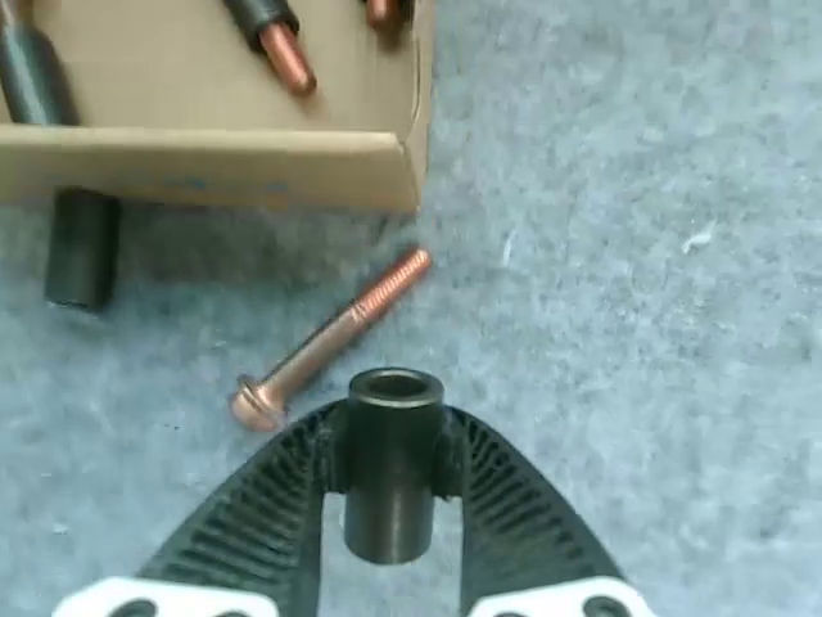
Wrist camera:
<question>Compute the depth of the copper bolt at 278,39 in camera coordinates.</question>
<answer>about 18.0 cm</answer>
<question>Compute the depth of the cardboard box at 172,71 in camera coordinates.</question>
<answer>about 19.5 cm</answer>
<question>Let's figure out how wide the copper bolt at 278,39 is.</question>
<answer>about 1.1 cm</answer>
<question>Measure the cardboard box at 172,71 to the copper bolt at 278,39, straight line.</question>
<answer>about 4.2 cm</answer>
